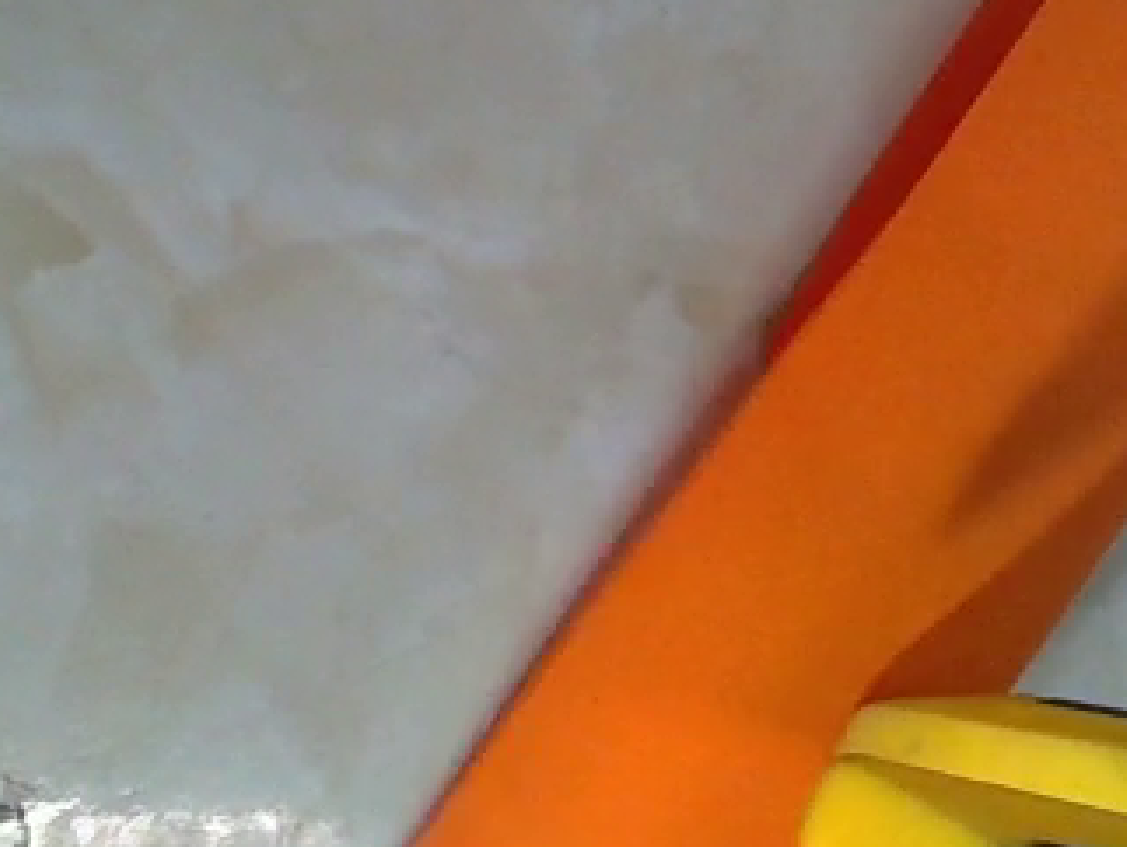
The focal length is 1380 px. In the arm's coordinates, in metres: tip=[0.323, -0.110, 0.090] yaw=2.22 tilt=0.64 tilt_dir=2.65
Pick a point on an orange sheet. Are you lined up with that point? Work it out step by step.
Orange sheet: pixel (1121, 176)
Going straight down, the gripper lands at: (93, 460)
Gap right in the picture ≈ 0.181 m
Gap up in the picture ≈ 0.021 m
Picture right, in the arm's axes = (cos(yaw), sin(yaw)) = (cos(2.22), sin(2.22)) = (-0.605, 0.797)
Picture up, in the arm's axes = (-sin(yaw), cos(yaw)) = (-0.797, -0.605)
Move = gap right × picture right + gap up × picture up = 0.181 × (-0.605, 0.797) + 0.021 × (-0.797, -0.605) = (-0.126, 0.132) m
New position = tip + move = (0.323, -0.110) + (-0.126, 0.132) = (0.197, 0.022) m
Length of the move = √((-0.126)² + 0.132²) = 0.182 m
Lined up (within 0.02 m)? 0.182 ≥ 0.02, so no
